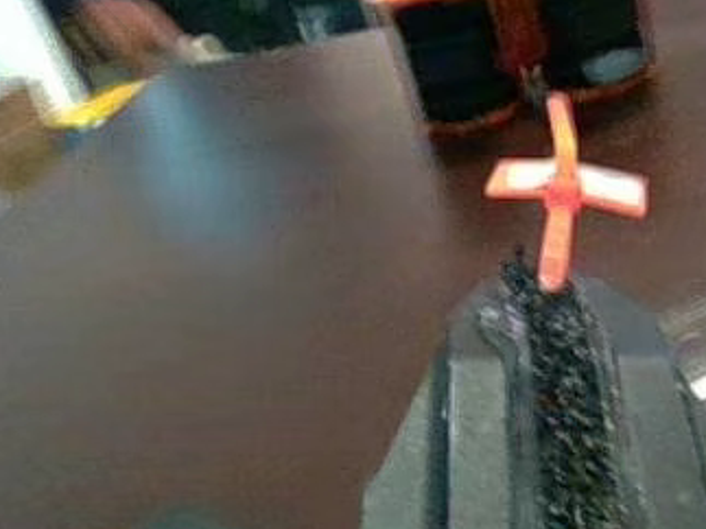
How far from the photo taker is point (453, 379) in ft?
0.277

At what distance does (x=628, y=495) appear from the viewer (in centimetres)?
7.3

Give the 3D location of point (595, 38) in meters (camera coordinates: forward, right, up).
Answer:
(0.422, 0.120, 0.111)

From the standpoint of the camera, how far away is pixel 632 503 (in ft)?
0.237

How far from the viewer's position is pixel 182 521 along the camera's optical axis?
285 millimetres

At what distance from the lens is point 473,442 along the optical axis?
0.078 m

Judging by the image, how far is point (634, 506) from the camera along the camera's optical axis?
7.2 cm

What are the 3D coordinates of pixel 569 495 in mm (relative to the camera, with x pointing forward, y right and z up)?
(74, 18, -19)

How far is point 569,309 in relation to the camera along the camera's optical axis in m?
0.093

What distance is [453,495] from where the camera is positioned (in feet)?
0.241

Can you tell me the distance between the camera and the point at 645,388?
0.270 ft
